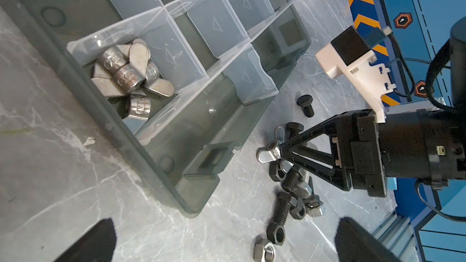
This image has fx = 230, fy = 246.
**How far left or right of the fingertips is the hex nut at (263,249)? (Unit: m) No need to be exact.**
0.04 m to the right

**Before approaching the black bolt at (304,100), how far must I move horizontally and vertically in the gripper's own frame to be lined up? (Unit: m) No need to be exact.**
0.13 m to the right; 0.08 m down

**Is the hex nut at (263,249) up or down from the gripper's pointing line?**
Down

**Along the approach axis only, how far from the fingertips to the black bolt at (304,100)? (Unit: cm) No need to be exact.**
Approximately 28 cm

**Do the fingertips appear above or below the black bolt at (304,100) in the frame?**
Below

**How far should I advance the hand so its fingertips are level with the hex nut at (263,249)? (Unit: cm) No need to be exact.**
Approximately 10 cm

